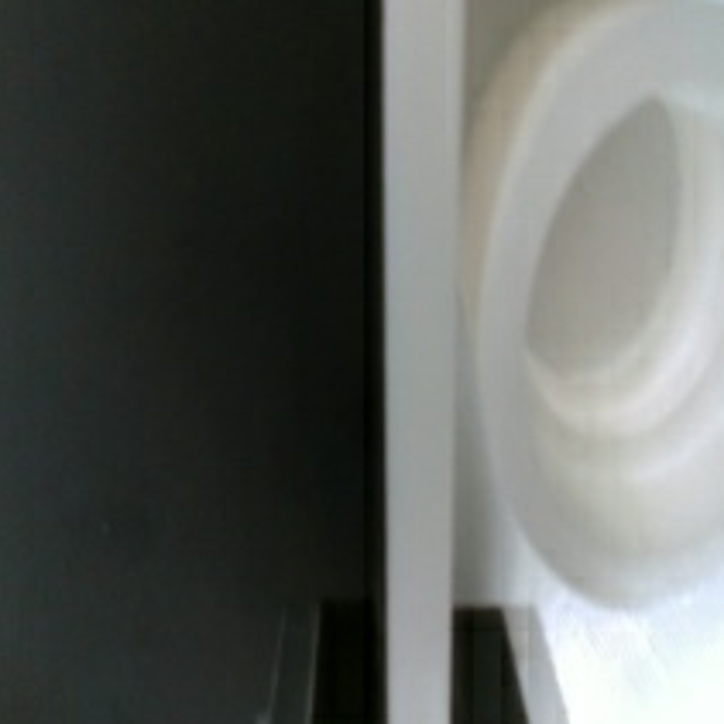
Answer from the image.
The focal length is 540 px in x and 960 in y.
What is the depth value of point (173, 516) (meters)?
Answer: 0.094 m
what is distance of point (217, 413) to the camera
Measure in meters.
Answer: 0.090 m
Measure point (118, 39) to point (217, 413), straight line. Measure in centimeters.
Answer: 3.5 cm
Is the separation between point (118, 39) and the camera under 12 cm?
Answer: yep
